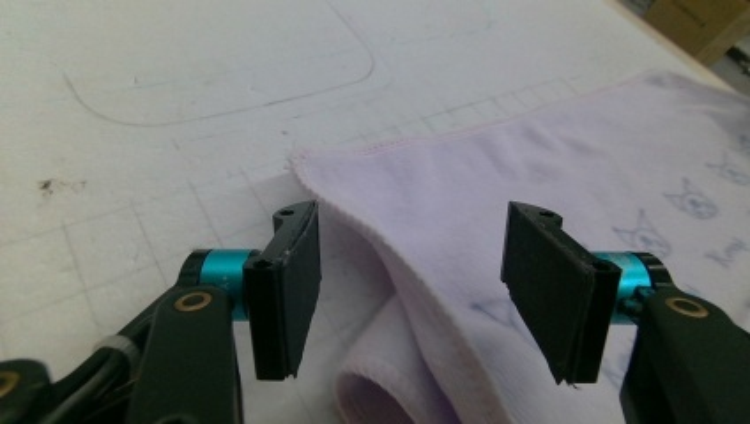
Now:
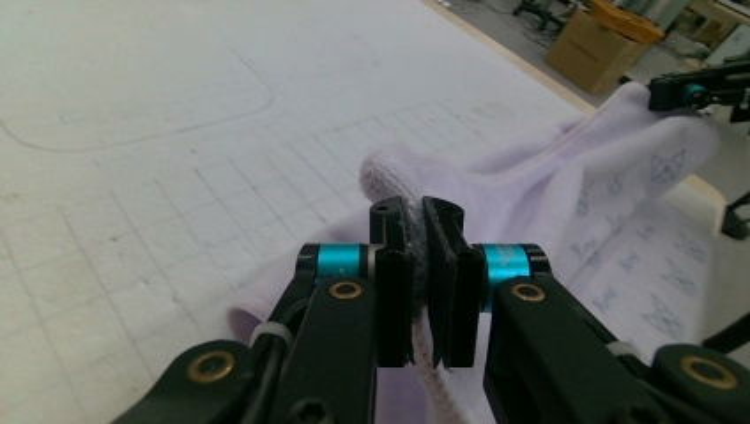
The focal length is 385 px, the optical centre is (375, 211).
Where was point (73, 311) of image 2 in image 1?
hidden
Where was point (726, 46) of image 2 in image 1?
out of view
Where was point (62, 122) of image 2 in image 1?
[137, 87]
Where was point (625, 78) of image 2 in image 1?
[734, 50]
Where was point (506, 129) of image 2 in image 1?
[644, 120]
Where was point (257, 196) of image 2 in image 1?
[360, 199]
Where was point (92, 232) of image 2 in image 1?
[169, 238]
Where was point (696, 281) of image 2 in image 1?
out of view
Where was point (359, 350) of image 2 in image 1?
on the gripper
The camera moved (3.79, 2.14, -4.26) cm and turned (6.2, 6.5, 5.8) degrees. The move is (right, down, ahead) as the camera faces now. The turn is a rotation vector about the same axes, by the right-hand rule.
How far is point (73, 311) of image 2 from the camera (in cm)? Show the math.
In image 1: hidden, so can't triangulate
Depth ≈ 13.8 cm
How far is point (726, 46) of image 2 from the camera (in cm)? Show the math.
In image 1: out of view, so can't triangulate
Depth ≈ 336.2 cm
